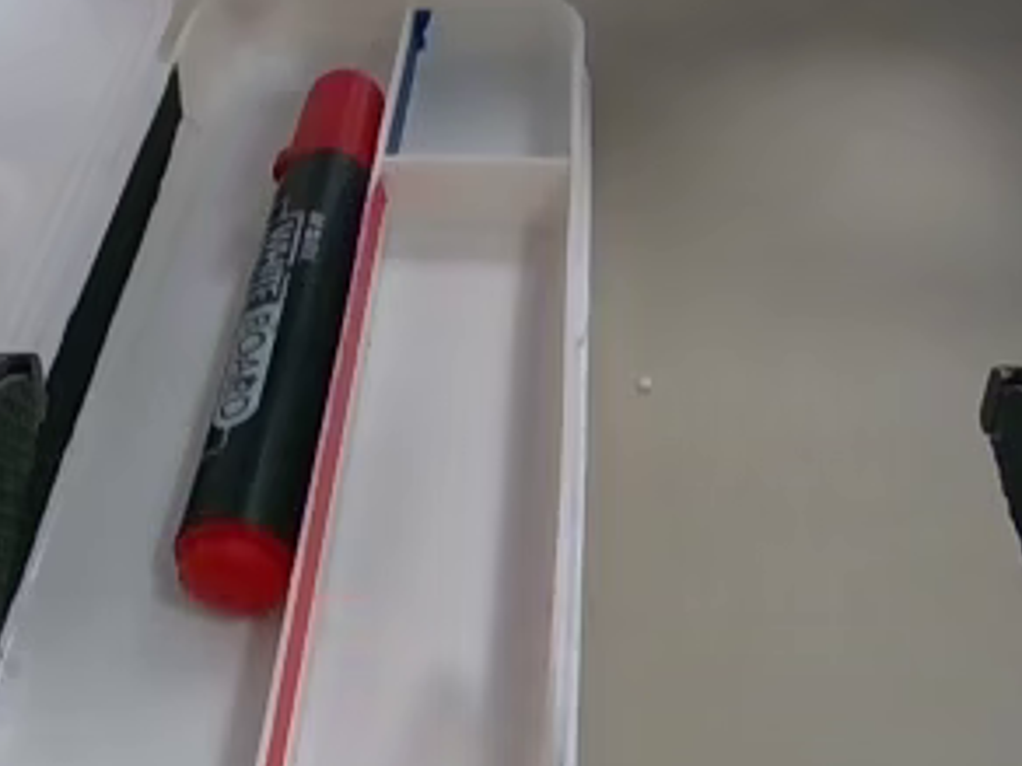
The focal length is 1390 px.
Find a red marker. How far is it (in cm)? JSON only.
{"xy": [271, 393], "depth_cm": 20.8}
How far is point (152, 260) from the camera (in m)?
0.244
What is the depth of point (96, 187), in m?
0.218
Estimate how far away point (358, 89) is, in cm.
26.0
